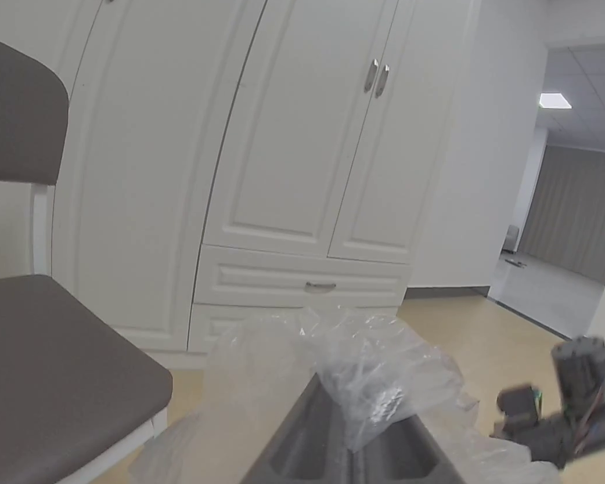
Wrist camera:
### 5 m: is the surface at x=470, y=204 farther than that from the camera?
no

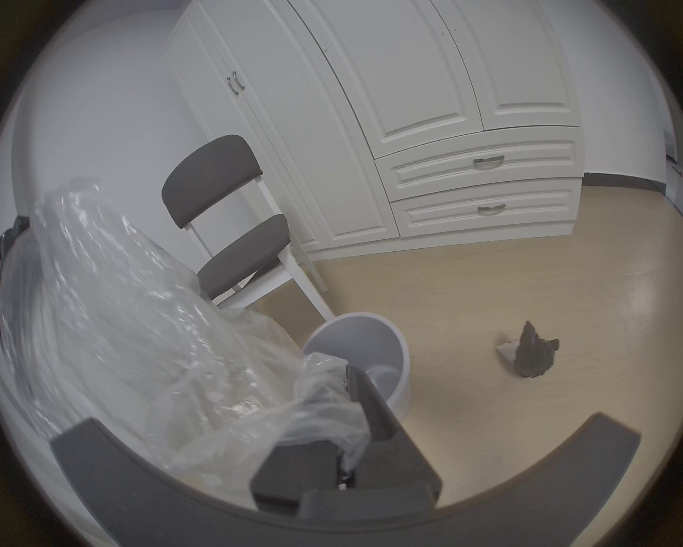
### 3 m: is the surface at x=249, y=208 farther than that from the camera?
no

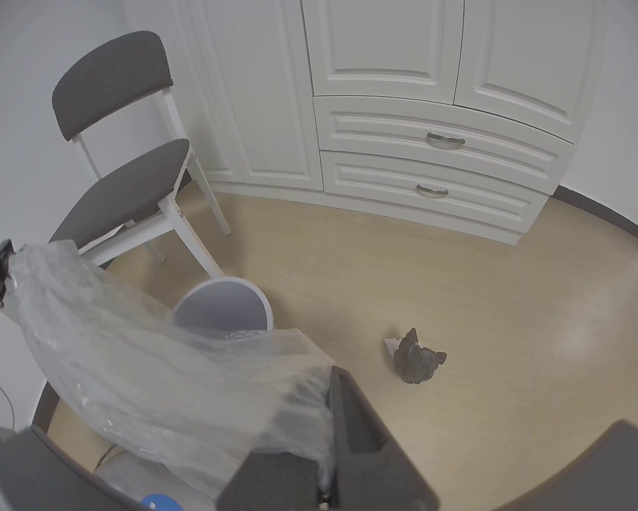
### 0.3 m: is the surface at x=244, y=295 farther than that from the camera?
yes

